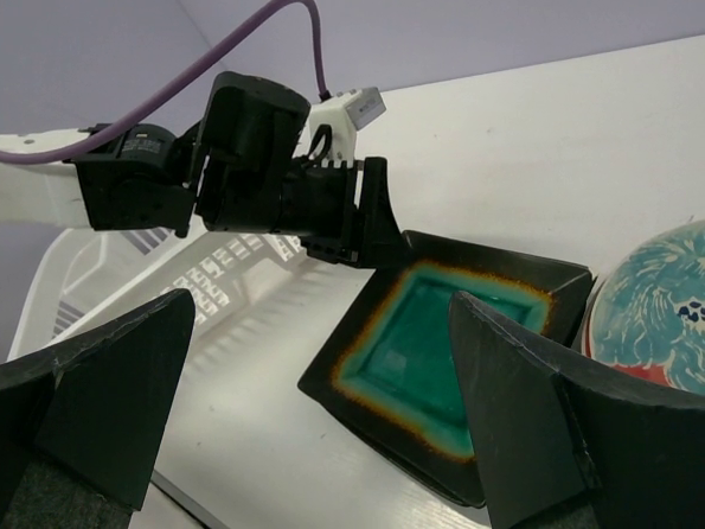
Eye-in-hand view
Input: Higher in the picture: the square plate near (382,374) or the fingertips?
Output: The fingertips.
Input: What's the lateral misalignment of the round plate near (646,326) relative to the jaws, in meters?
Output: Right: 0.231 m.
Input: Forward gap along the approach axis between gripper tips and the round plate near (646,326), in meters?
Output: Approximately 0.088 m.
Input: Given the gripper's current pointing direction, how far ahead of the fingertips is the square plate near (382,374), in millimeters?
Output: Approximately 99 mm.
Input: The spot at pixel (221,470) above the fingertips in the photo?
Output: No.
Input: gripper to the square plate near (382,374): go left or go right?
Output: Right.
